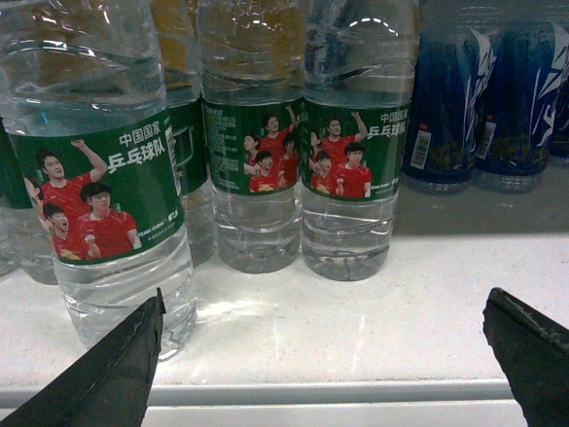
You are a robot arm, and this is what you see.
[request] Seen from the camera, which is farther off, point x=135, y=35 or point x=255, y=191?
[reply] point x=255, y=191
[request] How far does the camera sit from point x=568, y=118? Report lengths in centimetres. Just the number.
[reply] 39.0
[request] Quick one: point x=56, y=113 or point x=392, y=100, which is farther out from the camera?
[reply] point x=392, y=100
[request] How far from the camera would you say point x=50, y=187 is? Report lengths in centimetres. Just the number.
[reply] 14.5
